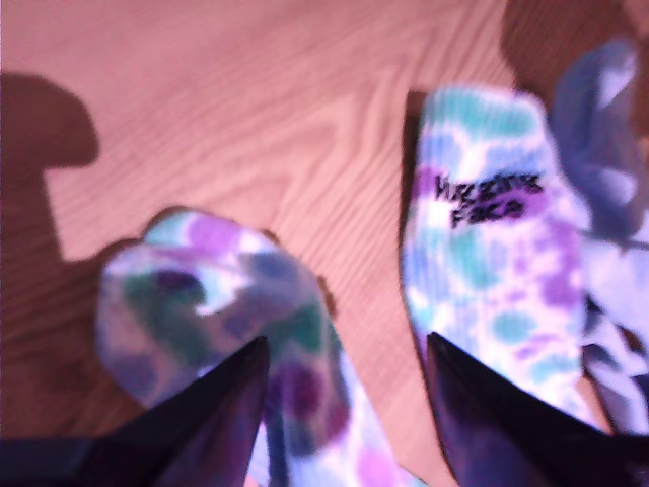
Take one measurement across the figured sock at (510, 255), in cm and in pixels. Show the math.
Actual size ≈ 7.4 cm
Opposite edges: (401, 262), (577, 251)
Size in pixels = √((577 − 401)² + (262 − 251)²) = 176 px
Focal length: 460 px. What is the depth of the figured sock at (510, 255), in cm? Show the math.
Depth = focal length × actual size / size in pixels = 460 × 7.4 / 176 = 19.3 cm
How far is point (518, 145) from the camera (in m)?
0.222
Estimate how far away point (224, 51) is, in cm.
18.6
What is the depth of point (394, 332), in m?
0.206
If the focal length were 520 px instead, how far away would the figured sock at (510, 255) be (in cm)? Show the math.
Depth = focal length × actual size / size in pixels = 520 × 7.4 / 176 = 21.9 cm
